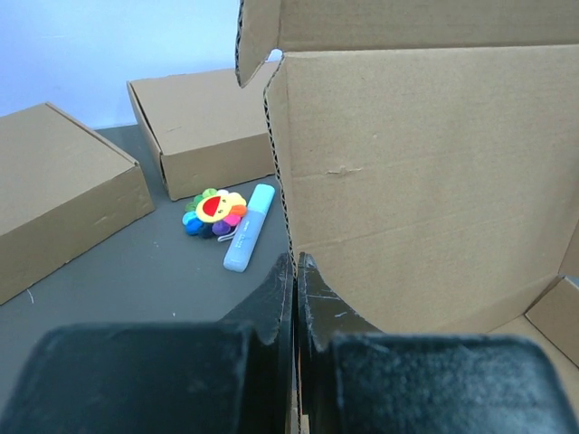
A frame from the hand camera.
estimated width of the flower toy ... 6.8 centimetres
